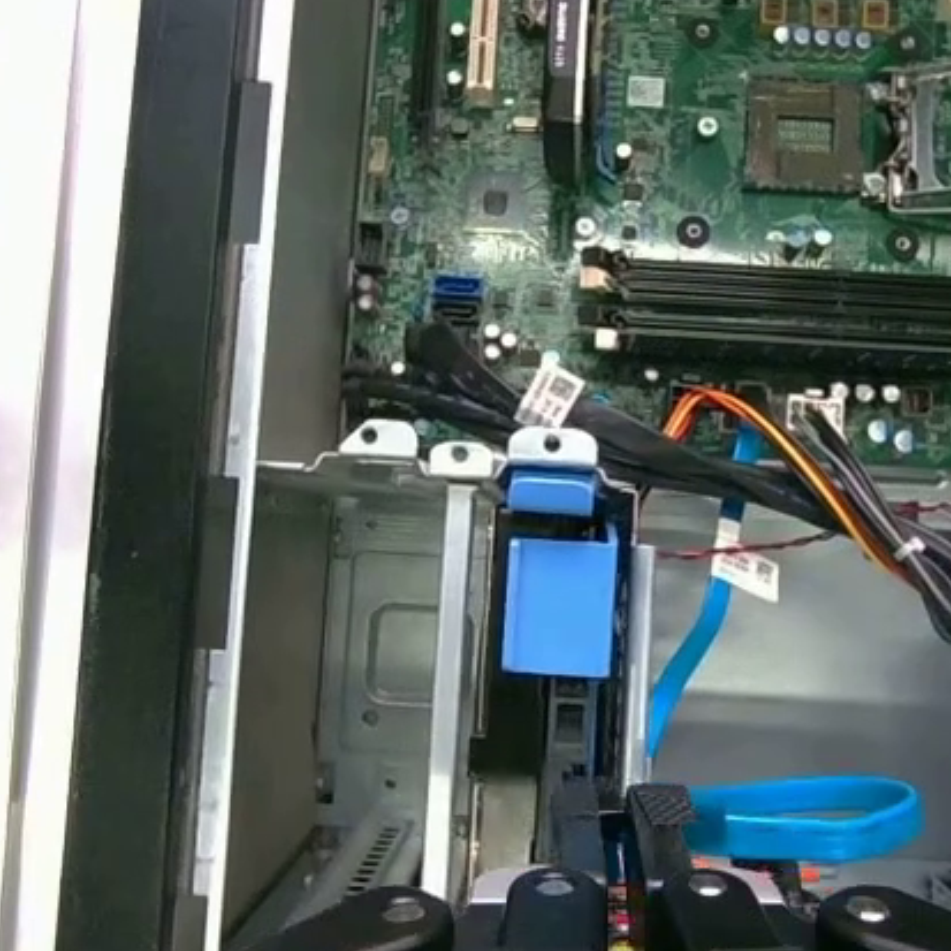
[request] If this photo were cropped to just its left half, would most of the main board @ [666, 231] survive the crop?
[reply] no
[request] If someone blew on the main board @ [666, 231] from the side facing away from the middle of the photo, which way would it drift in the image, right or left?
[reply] left
